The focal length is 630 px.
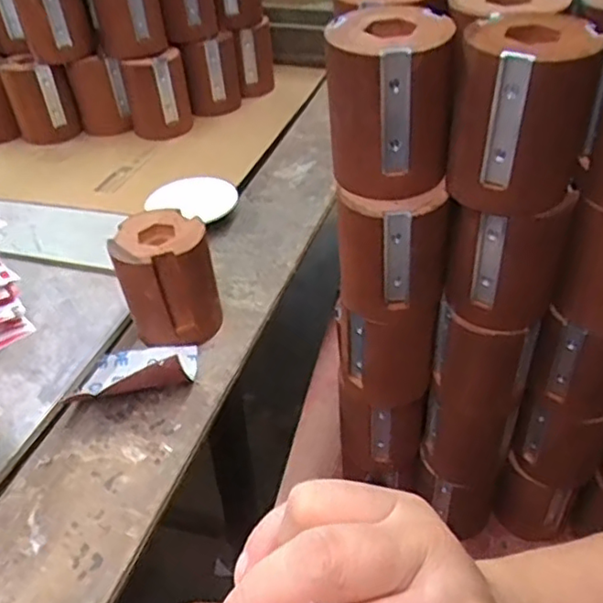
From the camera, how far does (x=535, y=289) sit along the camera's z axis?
0.435 metres

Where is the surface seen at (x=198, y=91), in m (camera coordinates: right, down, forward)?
(-0.142, -0.288, 0.867)

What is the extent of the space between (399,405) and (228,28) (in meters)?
0.605

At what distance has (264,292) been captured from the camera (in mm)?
600

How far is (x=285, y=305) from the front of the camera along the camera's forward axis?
157.0 centimetres

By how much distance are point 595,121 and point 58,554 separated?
17.43 inches

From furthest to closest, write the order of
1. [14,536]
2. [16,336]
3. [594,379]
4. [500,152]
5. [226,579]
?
[226,579] → [16,336] → [594,379] → [14,536] → [500,152]

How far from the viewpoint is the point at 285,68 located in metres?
0.956

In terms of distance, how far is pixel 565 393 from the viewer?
499mm

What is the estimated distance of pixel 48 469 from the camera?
47.0cm

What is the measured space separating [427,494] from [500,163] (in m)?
0.378

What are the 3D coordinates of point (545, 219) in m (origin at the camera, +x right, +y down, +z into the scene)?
(0.153, -0.052, 0.389)

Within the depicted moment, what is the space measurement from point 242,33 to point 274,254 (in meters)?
0.407

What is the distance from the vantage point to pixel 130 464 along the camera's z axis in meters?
0.467

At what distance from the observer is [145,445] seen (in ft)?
1.569

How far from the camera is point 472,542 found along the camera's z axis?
66.1cm

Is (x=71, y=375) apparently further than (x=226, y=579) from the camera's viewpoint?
No

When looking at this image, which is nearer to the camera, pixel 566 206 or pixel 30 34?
pixel 566 206

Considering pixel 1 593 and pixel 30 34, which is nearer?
pixel 1 593

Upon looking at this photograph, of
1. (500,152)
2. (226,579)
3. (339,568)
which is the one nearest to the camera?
(339,568)

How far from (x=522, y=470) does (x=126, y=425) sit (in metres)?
0.364

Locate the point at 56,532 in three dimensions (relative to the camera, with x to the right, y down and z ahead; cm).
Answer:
(-16.6, 15.6, 43.1)

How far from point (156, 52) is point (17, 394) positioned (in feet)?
1.579
